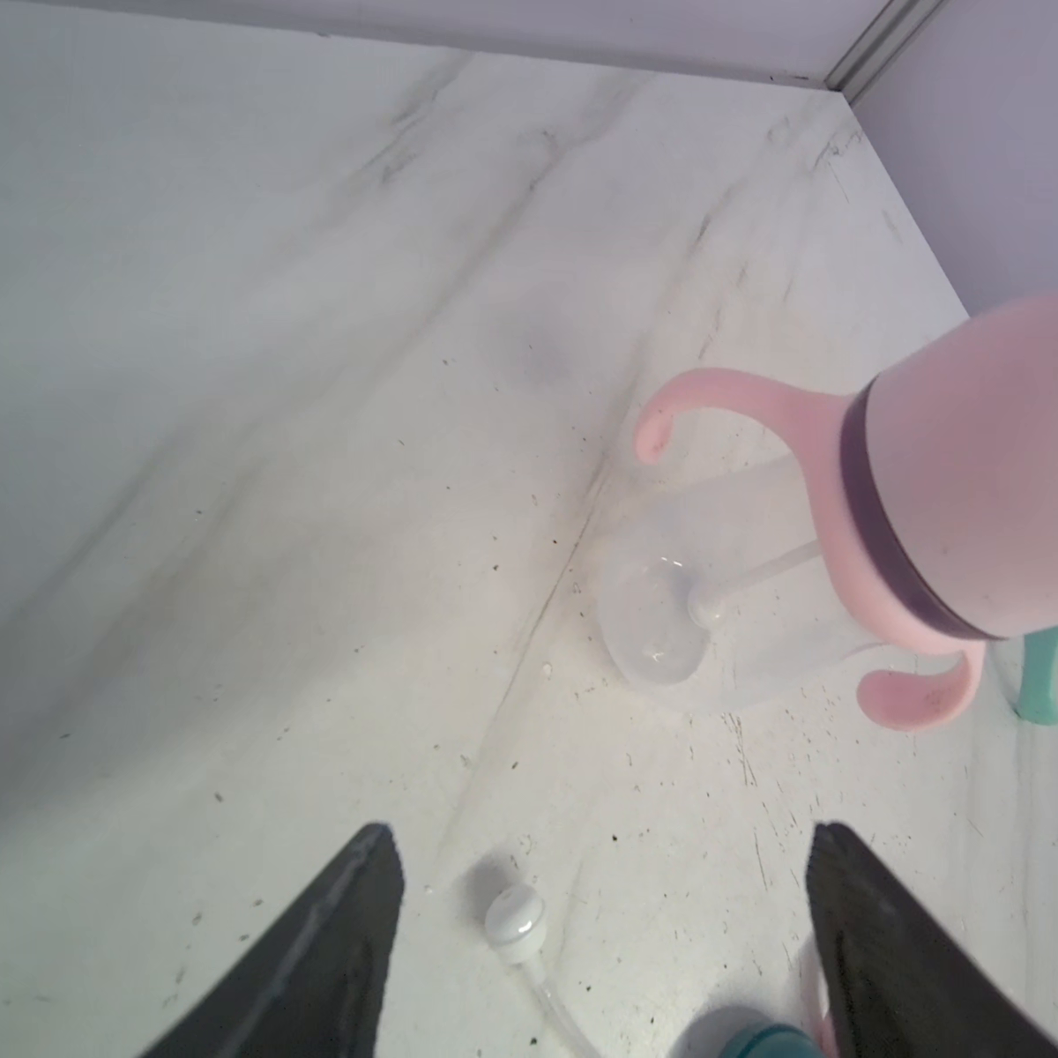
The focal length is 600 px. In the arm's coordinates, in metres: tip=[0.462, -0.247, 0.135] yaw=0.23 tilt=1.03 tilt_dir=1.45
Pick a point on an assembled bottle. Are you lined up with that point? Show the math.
Assembled bottle: at (1019, 476)
Where the gripper would land if lowered vertically: (434, 849)
Gap right in the picture ≈ 0.065 m
Gap up in the picture ≈ 0.061 m
Picture right, in the arm's axes = (cos(yaw), sin(yaw)) = (cos(0.23), sin(0.23)) = (0.974, 0.228)
Picture up, in the arm's axes = (-sin(yaw), cos(yaw)) = (-0.228, 0.974)
Move = gap right * picture right + gap up * picture up = 0.065 * (0.974, 0.228) + 0.061 * (-0.228, 0.974) = (0.049, 0.074) m
Target = tip + move = (0.462, -0.247) + (0.049, 0.074) = (0.511, -0.173) m
Distance to move = sqrt(0.049^2 + 0.074^2) = 0.089 m
Lined up (within 0.02 m)? 0.089 >= 0.02, so no
